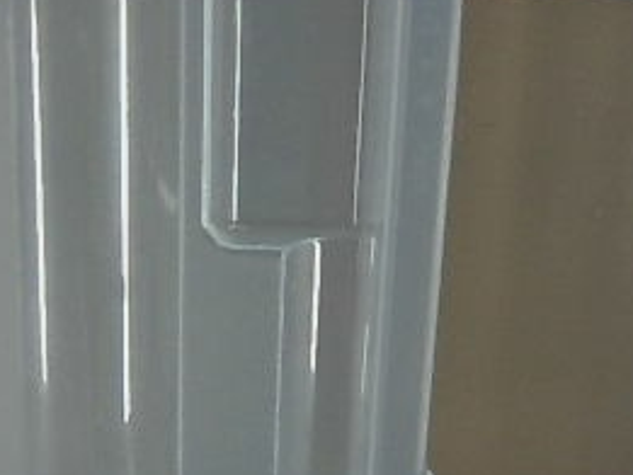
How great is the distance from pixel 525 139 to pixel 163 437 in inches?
7.81

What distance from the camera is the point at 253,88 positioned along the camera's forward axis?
0.437 meters

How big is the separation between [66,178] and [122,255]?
0.039 m

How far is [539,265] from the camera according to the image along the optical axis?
47.3 cm

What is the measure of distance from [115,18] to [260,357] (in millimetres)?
154

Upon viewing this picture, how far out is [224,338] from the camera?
47.5cm

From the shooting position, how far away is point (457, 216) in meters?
0.463

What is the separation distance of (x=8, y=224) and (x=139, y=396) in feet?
0.303

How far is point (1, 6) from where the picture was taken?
41.8cm

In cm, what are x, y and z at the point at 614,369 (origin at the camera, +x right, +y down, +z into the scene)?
(12.9, 5.7, 49.4)

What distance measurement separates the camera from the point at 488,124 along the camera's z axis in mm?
450

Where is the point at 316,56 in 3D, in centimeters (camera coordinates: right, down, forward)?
(0.0, -7.0, 43.5)

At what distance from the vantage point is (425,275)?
0.263m

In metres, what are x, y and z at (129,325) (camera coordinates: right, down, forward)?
(-0.077, 0.036, 0.470)

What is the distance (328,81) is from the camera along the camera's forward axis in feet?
1.438

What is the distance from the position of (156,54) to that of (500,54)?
5.29 inches

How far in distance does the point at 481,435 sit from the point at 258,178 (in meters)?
0.154

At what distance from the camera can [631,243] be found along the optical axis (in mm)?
473
